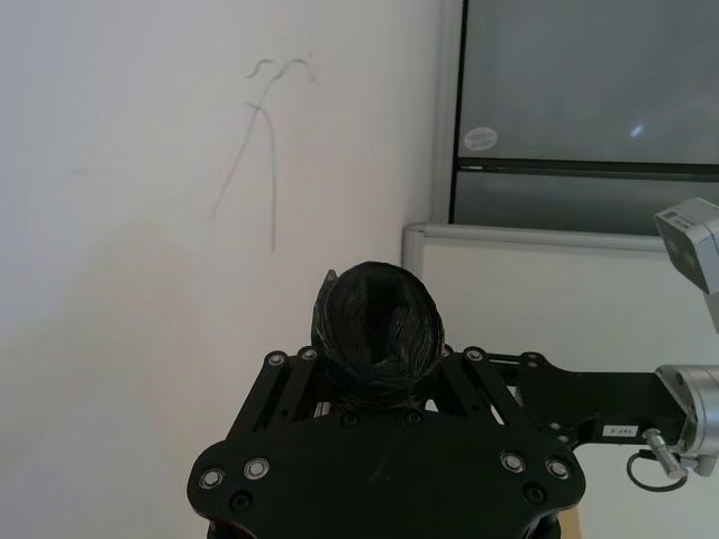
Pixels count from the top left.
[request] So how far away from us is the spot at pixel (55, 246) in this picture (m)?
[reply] Approximately 0.183m
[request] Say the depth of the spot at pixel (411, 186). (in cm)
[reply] Approximately 108.6cm
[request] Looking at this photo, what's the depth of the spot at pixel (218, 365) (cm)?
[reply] Approximately 31.1cm
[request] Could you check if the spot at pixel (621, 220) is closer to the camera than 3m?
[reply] Yes
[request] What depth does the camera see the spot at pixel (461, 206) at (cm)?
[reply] Approximately 134.1cm
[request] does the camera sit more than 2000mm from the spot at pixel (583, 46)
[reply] No
